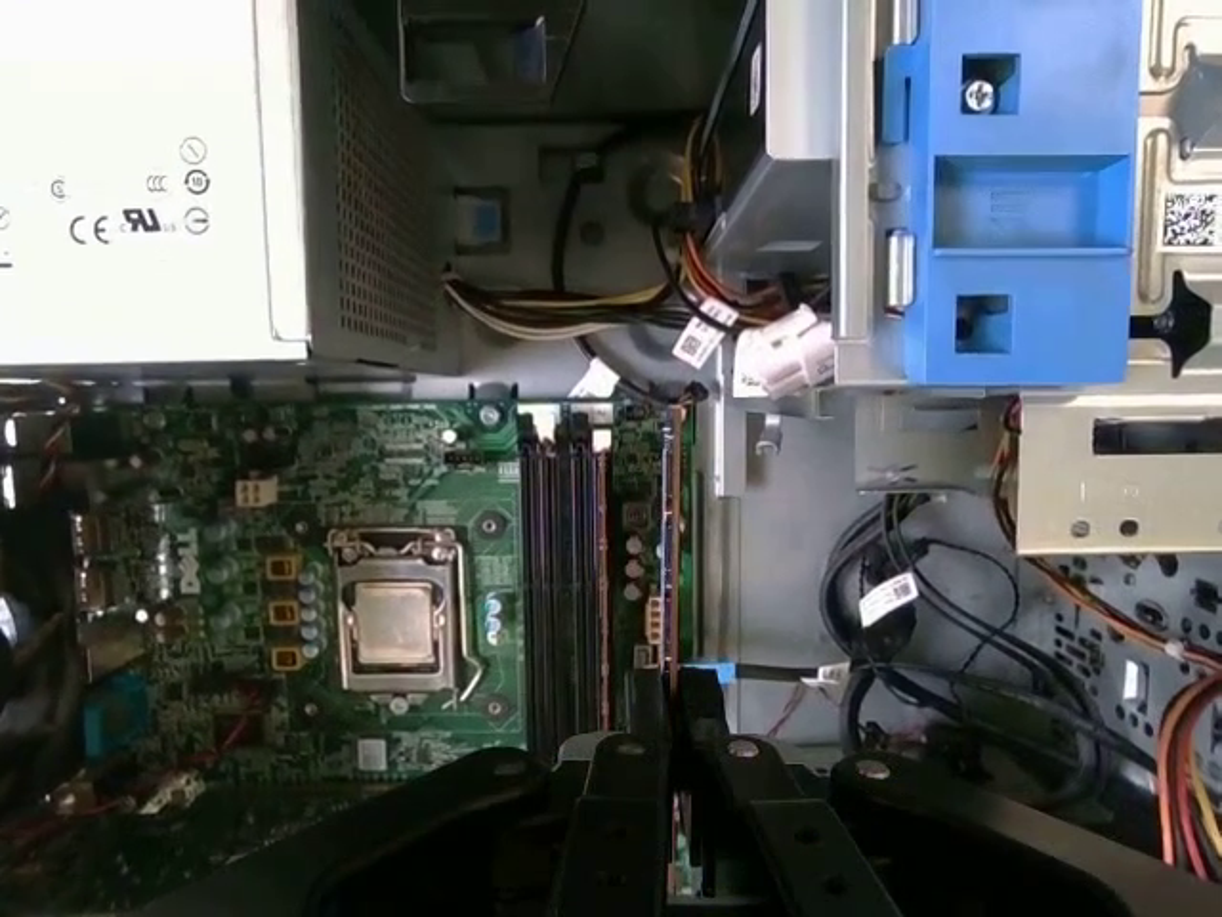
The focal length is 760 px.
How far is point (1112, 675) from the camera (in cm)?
27.5
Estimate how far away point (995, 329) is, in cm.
14.4
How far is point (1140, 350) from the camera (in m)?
0.150
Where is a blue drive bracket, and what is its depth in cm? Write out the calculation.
Position in the image: (1012, 94)
Opposite edges: (904, 193), (1133, 193)
Span in the image = 1133 - 904 = 229 px
Actual span: about 4.1 cm
Depth = focal length * actual span / span in the image = 760 * 4.1 / 229 = 13.6 cm
